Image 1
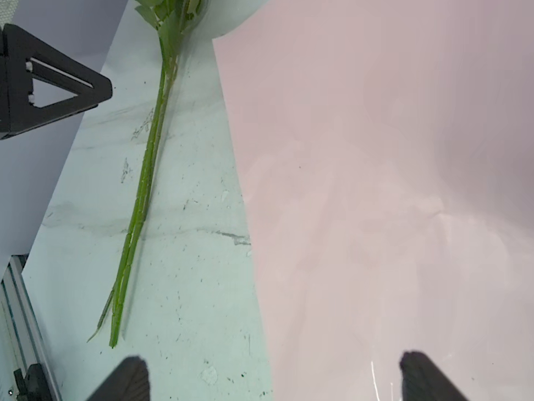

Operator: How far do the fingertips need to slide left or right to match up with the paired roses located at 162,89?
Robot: 11.0 cm to the left
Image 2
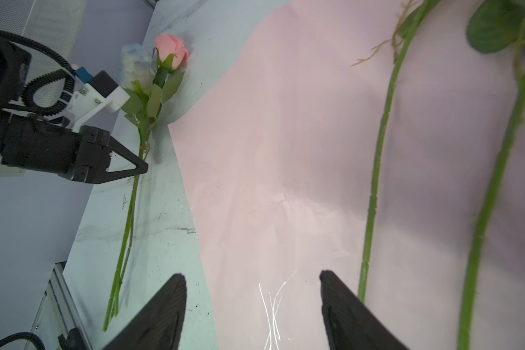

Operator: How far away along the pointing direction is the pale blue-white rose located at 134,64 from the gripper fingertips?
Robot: 37.0 cm
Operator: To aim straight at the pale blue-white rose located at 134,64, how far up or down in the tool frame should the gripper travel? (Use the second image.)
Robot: 8.5 cm up
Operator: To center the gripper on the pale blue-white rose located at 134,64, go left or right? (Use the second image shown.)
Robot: left
